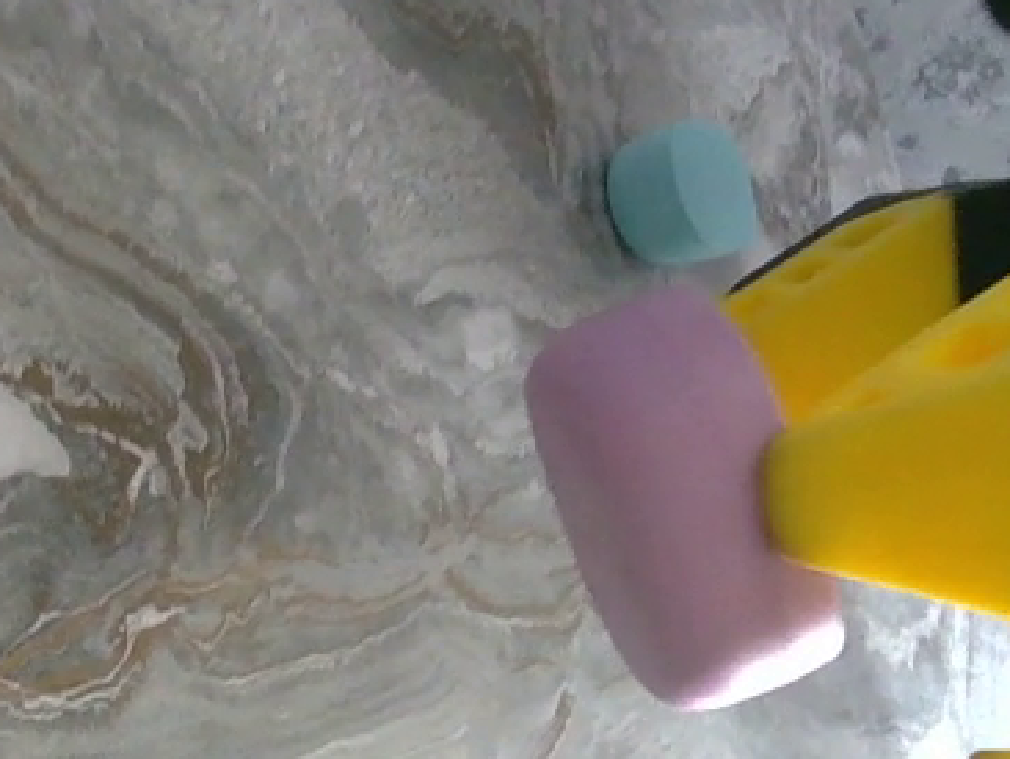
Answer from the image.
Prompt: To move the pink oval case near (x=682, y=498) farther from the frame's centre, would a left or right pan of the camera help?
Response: Left

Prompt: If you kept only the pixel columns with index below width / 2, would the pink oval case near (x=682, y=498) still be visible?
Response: No

